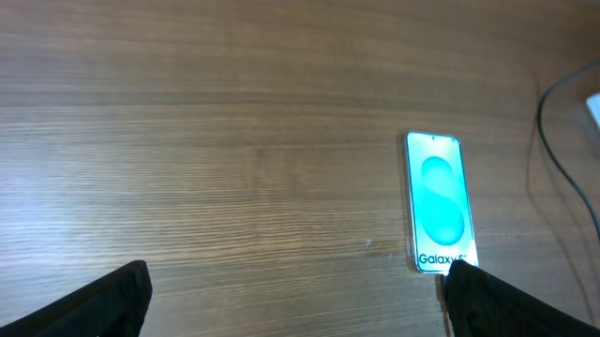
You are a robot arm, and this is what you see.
<question>Should the jaws be shifted right to match up with the phone at pixel (442, 233)?</question>
<answer>Yes</answer>
<question>how far ahead along the gripper direction is the phone at pixel (442, 233)</question>
<answer>About 175 mm</answer>
